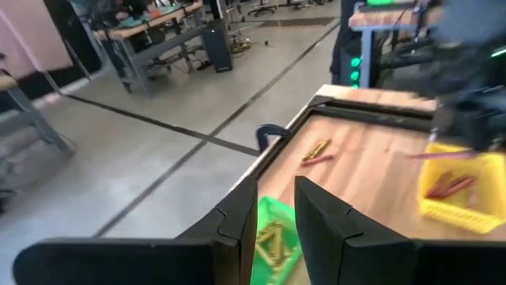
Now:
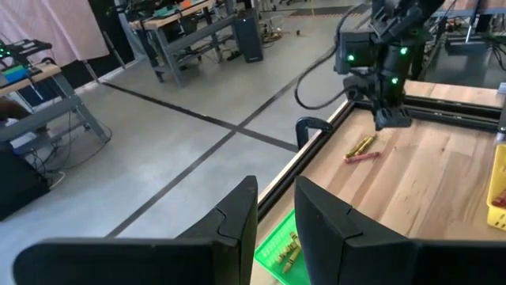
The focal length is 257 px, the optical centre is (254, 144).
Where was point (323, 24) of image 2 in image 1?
[290, 35]
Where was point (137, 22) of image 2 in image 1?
[102, 32]
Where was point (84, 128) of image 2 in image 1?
[44, 143]
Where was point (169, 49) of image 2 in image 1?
[137, 59]
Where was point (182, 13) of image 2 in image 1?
[149, 24]
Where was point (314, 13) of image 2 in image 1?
[280, 24]
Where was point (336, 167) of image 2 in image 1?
[293, 170]
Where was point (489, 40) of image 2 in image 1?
[434, 51]
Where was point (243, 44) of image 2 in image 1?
[212, 54]
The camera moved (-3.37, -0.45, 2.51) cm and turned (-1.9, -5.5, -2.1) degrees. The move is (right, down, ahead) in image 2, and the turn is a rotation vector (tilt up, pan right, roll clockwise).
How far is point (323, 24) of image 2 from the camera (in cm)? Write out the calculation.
In image 1: (290, 35)
Lens distortion: small
Without the rotation = (290, 35) rotated by (1.9, 5.5, 2.1) degrees = (321, 24)
Parallax in x = 321 - 323 = -2 px, too small to triangulate
Depth ≈ 427.6 cm
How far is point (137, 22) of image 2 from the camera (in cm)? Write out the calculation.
In image 1: (102, 32)
Lens distortion: small
Without the rotation = (102, 32) rotated by (1.9, 5.5, 2.1) degrees = (136, 23)
Parallax in x = 136 - 137 = -1 px, too small to triangulate
Depth ≈ 325.2 cm
